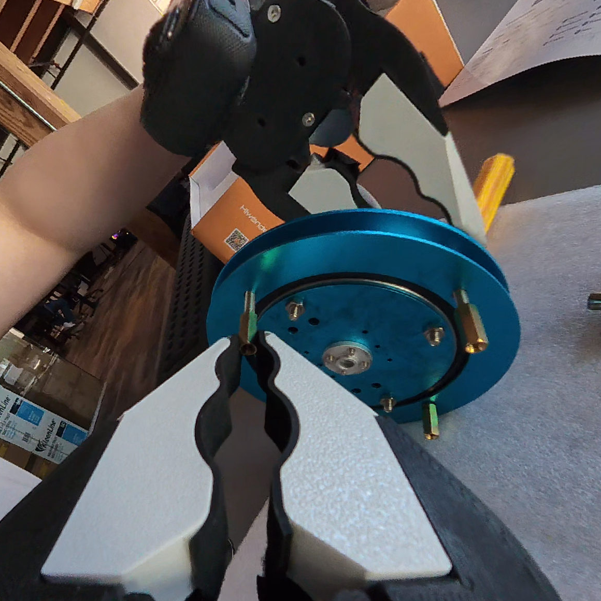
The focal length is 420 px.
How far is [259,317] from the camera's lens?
0.526ft

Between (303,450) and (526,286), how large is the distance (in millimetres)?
178

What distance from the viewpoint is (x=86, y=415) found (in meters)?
2.97

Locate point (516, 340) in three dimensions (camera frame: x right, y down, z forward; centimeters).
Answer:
(7.6, 1.7, 16.0)

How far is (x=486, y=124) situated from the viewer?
360mm

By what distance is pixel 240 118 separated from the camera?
224mm

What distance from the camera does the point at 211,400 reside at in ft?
0.32

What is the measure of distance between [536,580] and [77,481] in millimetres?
79

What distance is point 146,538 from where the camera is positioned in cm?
6.0

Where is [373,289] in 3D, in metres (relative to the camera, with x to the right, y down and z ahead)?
(0.023, -0.001, 0.147)

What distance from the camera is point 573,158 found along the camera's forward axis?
0.884 ft

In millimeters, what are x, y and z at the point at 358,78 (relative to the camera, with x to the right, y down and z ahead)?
(23, -96, 215)

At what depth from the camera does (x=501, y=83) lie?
1.267 feet

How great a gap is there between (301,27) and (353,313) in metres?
0.13

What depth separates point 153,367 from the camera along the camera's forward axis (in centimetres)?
275.4
